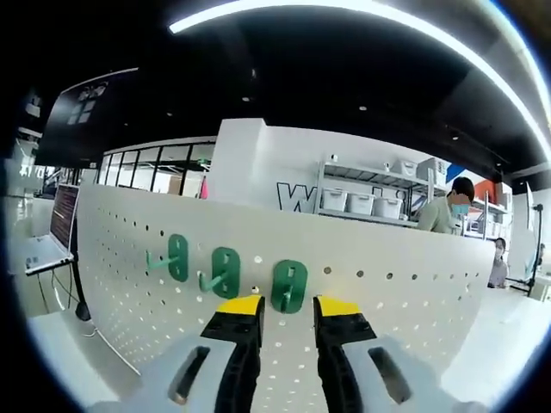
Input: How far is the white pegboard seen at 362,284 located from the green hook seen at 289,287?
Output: 5.5 cm
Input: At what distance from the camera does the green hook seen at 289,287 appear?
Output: 12.7 cm
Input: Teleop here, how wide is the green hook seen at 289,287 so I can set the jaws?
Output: 2.4 cm
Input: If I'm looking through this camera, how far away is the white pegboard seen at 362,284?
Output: 12.1 cm
